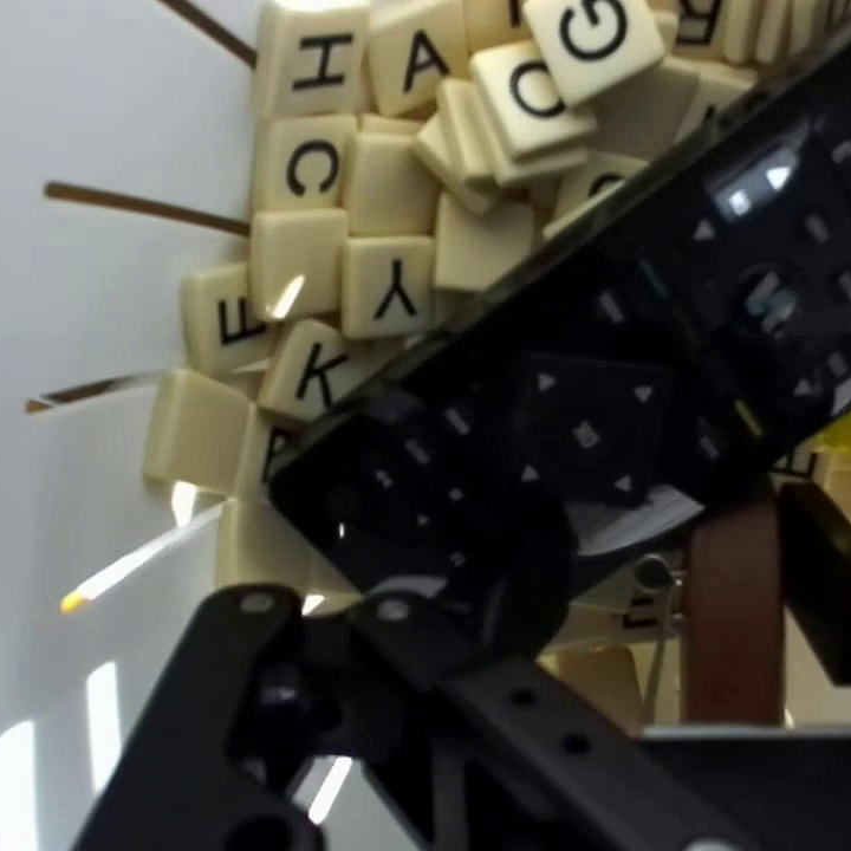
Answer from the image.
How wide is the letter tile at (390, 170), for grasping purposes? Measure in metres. 0.017 metres
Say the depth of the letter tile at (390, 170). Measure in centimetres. 15.7 centimetres
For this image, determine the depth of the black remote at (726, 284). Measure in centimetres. 14.0 centimetres
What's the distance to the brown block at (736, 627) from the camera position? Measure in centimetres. 14.8 centimetres
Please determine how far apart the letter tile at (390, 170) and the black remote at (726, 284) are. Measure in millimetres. 64 millimetres
